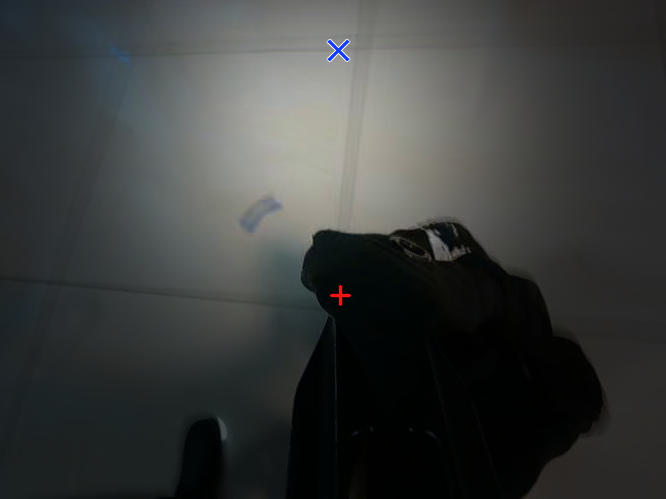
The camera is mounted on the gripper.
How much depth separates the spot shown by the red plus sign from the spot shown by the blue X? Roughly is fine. Approx. 0.82 metres
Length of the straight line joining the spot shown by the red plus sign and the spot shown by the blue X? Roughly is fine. Approx. 0.93 metres
